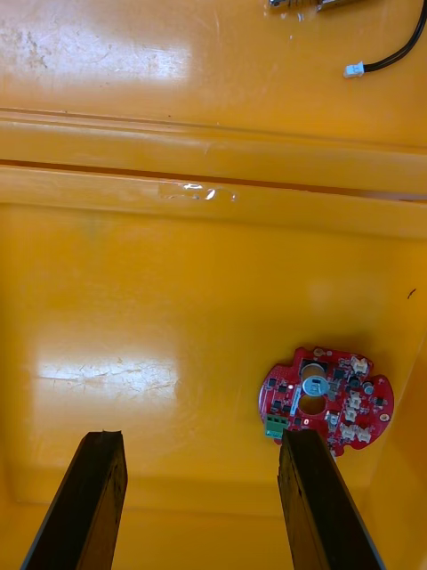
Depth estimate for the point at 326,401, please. 0.244 meters
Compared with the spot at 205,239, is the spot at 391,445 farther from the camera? yep
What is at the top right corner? It is a black cable with a small white connector on its end.
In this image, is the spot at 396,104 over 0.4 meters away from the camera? nope
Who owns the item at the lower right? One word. Unknown
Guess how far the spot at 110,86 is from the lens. 0.184 meters
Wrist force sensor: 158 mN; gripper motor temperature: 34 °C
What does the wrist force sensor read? The wrist force sensor reads 158 mN.
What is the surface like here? It is a shiny, scuffed yellow-orange surface with raised edges.
